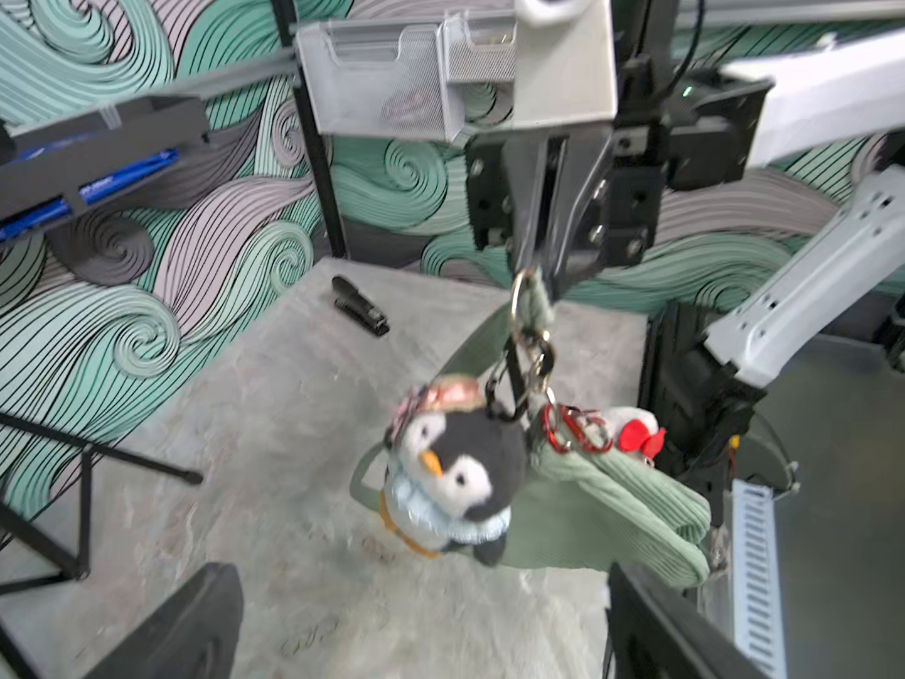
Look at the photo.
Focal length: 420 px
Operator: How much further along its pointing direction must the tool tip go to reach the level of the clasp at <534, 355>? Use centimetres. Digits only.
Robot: 9.6
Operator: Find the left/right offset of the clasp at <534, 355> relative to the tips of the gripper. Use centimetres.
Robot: right by 4.8
